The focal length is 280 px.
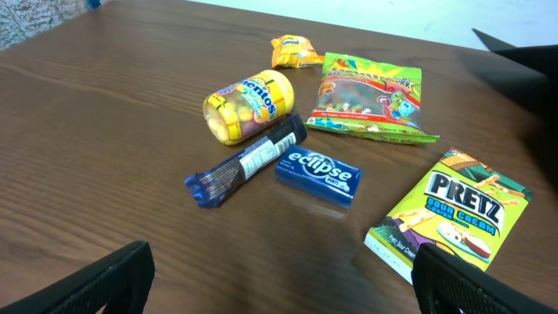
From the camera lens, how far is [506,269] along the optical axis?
0.233 metres

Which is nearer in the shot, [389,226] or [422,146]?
[389,226]

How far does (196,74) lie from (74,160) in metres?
0.196

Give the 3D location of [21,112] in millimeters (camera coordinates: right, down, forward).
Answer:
(-314, -55, 339)

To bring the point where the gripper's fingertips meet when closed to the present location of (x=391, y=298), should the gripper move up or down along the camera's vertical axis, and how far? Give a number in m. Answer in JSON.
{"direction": "down", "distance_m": 0.073}

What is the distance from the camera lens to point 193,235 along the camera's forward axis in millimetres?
241

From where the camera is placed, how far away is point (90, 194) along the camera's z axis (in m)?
0.265

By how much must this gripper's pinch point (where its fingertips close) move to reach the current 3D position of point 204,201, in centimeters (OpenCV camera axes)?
(-6.7, 0.5, 15.4)

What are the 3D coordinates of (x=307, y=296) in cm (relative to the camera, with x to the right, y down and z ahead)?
(2.0, 10.4, 21.2)

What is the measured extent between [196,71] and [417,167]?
325 millimetres

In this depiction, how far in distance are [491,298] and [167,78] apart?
424 mm

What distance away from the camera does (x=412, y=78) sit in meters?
0.398

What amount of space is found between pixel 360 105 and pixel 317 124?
5.9 centimetres

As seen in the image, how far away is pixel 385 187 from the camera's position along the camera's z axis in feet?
0.936

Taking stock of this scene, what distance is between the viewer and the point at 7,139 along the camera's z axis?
30.8cm

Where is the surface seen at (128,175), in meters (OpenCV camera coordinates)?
(-0.152, 0.018, 0.281)

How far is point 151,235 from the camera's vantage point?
240 millimetres

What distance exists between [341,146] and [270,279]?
6.59 inches

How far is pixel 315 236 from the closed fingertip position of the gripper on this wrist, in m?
0.157

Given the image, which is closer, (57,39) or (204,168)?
(204,168)

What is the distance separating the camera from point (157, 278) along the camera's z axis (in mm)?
216

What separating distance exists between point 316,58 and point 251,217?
277 millimetres

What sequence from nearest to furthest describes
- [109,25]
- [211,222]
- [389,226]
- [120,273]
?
1. [120,273]
2. [389,226]
3. [211,222]
4. [109,25]

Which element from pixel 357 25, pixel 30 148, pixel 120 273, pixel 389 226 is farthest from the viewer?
pixel 357 25

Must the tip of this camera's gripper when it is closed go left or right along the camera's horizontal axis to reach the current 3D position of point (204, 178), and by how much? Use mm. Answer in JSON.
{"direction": "left", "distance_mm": 66}

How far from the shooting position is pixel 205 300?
0.679 feet

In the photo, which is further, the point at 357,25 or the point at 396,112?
the point at 357,25
